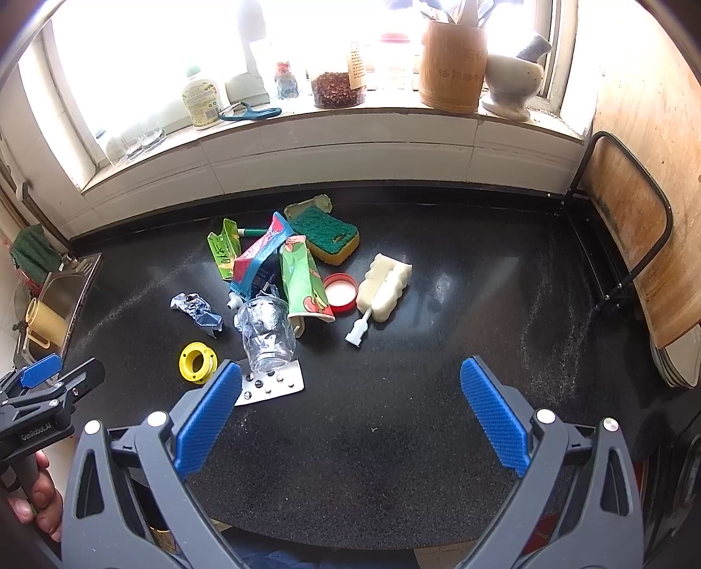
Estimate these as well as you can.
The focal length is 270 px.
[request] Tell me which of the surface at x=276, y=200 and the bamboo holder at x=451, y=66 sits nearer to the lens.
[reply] the bamboo holder at x=451, y=66
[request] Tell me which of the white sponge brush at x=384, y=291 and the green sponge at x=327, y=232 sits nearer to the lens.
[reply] the white sponge brush
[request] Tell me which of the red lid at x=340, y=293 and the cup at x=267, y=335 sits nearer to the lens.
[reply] the cup
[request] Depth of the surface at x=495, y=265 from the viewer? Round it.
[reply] approximately 33 cm
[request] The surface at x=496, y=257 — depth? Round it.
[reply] approximately 33 cm
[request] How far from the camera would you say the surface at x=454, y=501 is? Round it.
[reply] approximately 19 cm
